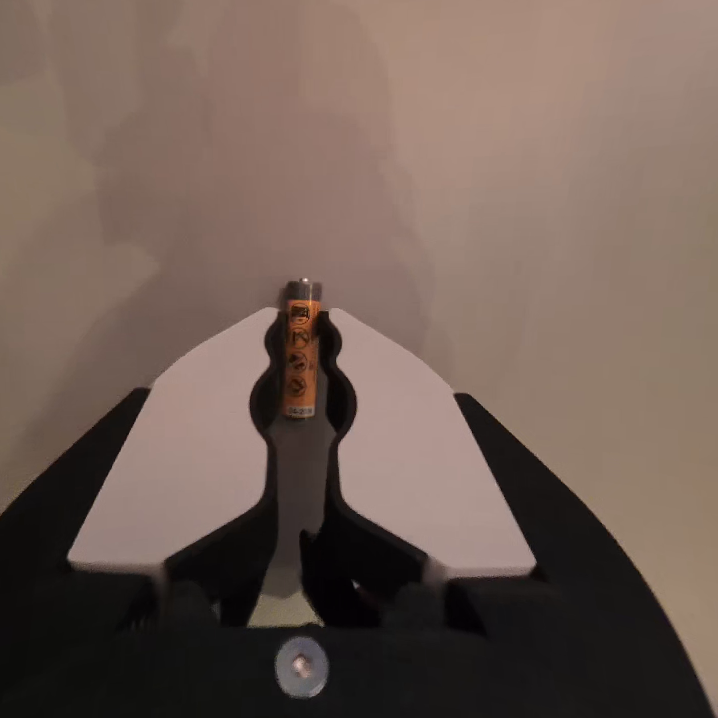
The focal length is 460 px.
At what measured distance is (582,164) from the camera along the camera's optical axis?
0.156m

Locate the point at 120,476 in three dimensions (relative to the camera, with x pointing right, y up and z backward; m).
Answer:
(-0.040, -0.019, -0.071)

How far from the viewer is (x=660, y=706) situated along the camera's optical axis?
5.6 centimetres

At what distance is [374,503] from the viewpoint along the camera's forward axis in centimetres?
7.3

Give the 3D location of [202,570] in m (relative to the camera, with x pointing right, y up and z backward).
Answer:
(-0.023, -0.031, -0.064)

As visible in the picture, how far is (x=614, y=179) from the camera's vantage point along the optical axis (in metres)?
0.158

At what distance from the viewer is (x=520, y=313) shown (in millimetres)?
159

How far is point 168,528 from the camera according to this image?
65 millimetres

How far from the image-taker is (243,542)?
68 mm

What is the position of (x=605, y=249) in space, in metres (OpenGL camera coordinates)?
(0.078, 0.036, -0.161)

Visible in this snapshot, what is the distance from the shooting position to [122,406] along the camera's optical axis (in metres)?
0.085

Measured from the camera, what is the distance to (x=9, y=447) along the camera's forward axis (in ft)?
0.438

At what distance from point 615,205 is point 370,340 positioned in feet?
0.335

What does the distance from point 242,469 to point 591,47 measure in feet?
0.540

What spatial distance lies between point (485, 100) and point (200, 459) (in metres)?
0.137
